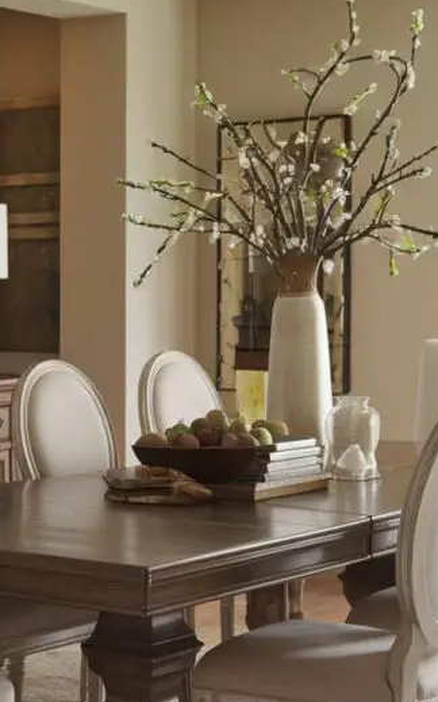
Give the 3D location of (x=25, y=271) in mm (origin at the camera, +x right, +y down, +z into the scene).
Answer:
(-953, -392, 8066)

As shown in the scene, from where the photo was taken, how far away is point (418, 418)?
5.43m

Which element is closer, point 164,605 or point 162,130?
point 164,605

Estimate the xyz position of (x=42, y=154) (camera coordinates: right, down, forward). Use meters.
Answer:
(-0.86, -0.96, 8.04)

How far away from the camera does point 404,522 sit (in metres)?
3.15

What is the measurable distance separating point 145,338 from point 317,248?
11.6 ft

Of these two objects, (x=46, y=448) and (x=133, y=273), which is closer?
(x=46, y=448)

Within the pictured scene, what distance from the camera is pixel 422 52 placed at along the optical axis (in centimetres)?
749

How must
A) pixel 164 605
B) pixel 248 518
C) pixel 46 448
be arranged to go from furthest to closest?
1. pixel 46 448
2. pixel 248 518
3. pixel 164 605

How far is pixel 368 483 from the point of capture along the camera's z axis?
409 cm

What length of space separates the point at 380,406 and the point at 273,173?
3.51 m

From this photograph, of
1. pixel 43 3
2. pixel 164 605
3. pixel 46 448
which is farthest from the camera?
pixel 43 3

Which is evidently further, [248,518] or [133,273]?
[133,273]

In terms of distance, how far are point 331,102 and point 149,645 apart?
4.59m

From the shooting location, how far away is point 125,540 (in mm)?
3202

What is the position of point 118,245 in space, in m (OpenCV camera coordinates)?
(-0.47, -0.49, 7.64)

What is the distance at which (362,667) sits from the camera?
3.20 m

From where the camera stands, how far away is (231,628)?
483 centimetres

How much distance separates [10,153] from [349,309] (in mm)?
1876

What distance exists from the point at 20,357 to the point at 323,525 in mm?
4891

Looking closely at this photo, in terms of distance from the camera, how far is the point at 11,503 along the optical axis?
376 centimetres

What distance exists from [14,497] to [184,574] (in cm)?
101

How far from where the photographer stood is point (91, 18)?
7685 millimetres
